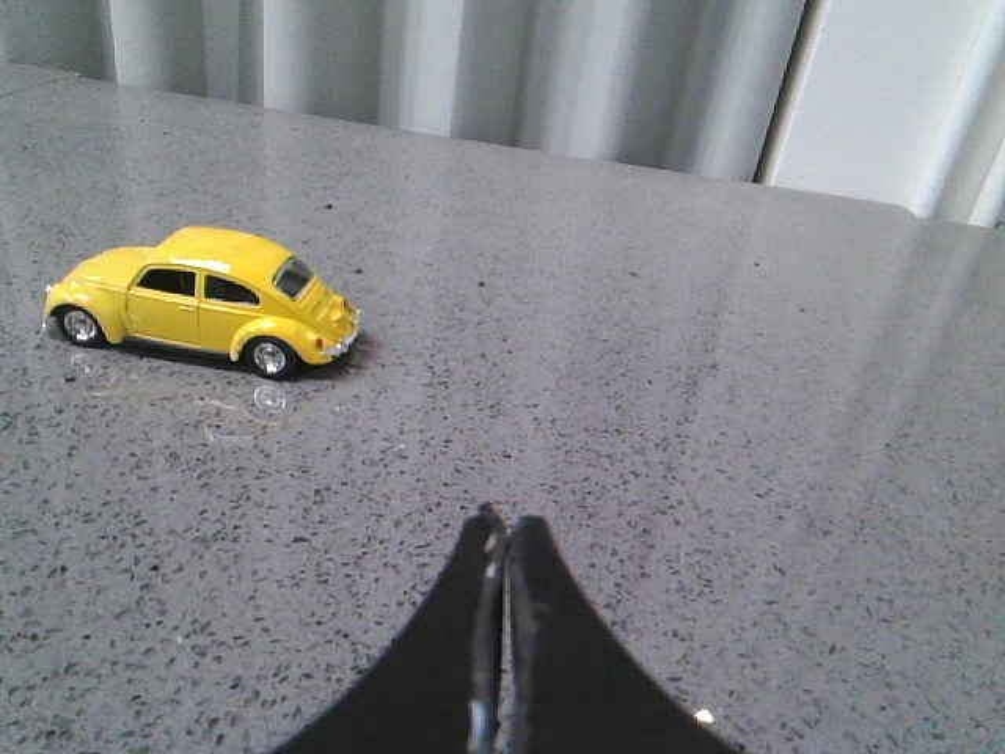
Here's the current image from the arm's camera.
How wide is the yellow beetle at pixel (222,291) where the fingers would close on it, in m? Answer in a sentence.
The true width of the yellow beetle at pixel (222,291) is 0.045 meters.

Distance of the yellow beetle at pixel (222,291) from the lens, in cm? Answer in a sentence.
The camera sees the yellow beetle at pixel (222,291) at a depth of 26.7 centimeters.

